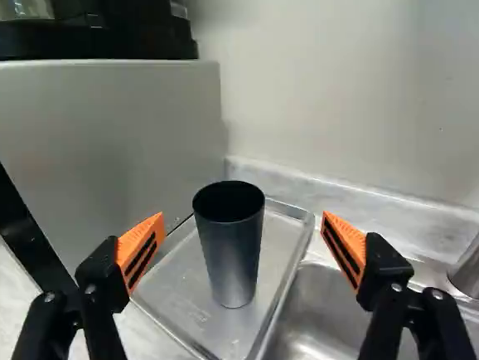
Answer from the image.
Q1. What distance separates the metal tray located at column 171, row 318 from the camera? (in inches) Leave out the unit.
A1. 10.8

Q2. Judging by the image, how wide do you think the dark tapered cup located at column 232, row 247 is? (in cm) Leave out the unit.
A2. 7.3

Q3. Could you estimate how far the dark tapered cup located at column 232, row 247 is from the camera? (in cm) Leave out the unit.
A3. 22.3

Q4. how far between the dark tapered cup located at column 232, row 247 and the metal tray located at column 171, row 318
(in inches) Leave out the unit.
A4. 6.2

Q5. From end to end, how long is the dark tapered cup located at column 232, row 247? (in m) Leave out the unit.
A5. 0.182

